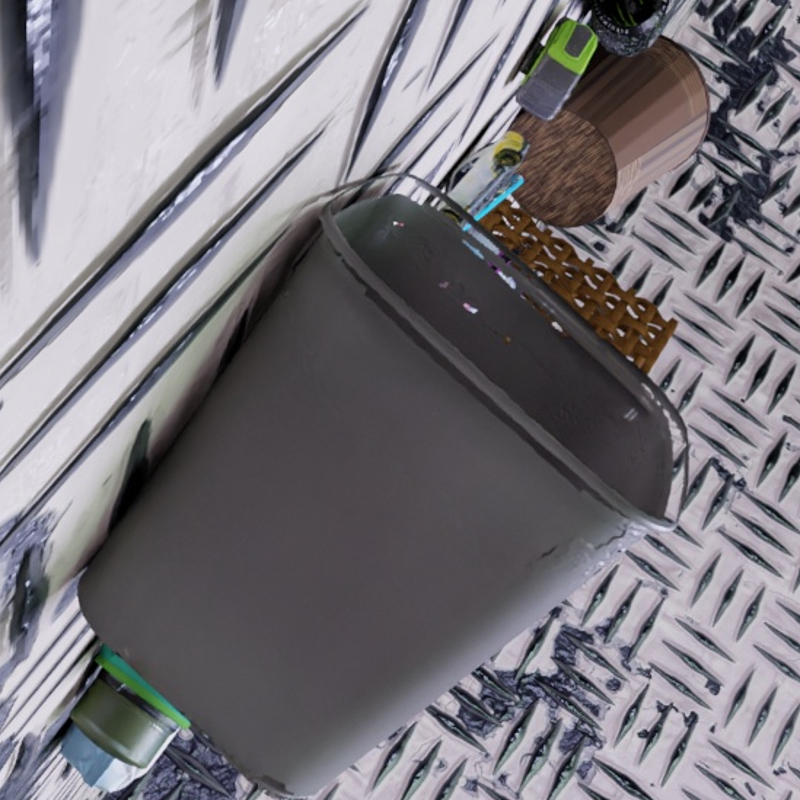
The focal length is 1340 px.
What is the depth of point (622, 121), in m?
1.03
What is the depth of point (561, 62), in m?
0.83
